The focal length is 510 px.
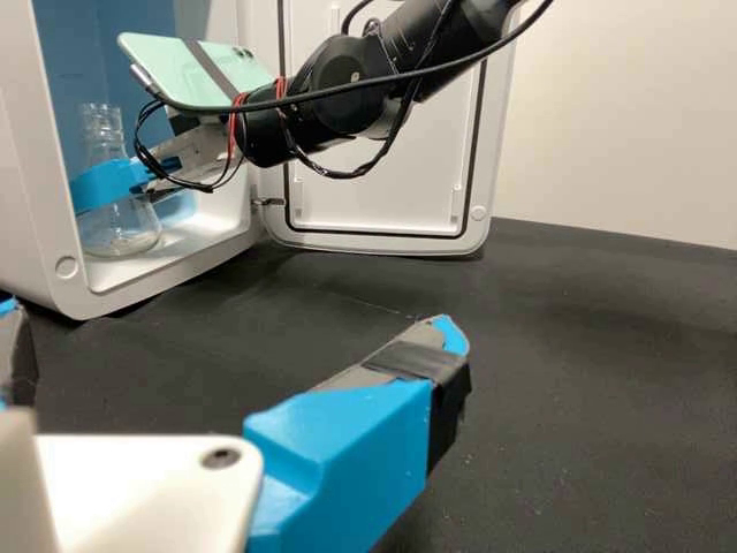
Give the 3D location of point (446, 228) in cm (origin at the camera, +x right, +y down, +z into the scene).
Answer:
(9.1, -5.6, 58.1)

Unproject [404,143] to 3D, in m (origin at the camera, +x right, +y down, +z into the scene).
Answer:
(0.042, -0.145, 0.554)

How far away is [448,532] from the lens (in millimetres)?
239

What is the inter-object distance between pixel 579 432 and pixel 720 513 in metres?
0.074

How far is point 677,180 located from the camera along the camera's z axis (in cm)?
66.1

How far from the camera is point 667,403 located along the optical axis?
1.120 ft

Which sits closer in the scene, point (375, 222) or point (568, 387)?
point (568, 387)

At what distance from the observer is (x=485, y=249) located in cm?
60.7

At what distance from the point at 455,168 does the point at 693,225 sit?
1.142 ft

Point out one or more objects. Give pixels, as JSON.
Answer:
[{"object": "conical flask", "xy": [116, 225]}]

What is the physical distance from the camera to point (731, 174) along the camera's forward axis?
641 millimetres

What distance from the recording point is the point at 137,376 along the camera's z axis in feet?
1.060

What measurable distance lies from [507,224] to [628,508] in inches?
19.04

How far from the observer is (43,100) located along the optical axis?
30.0 cm

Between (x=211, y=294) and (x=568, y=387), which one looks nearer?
(x=568, y=387)

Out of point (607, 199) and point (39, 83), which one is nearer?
point (39, 83)

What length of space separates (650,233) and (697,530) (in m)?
0.525

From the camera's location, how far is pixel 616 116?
0.666 m
